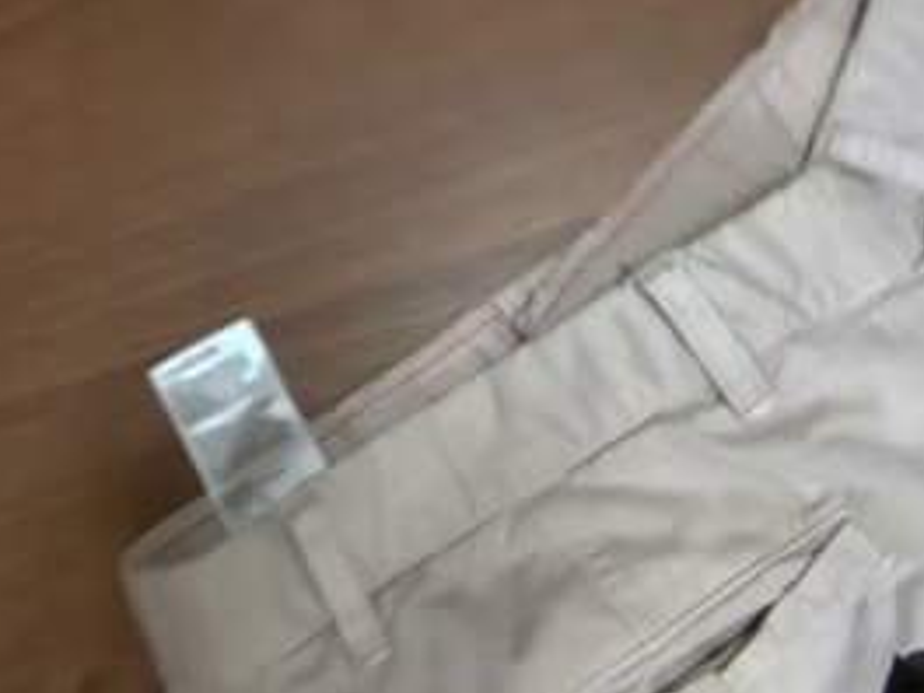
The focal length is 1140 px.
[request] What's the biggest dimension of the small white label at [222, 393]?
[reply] about 5.7 cm
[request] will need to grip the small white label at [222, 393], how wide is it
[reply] about 3.6 cm
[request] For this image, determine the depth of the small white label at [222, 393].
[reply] about 36.8 cm
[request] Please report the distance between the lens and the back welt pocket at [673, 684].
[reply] about 34.1 cm
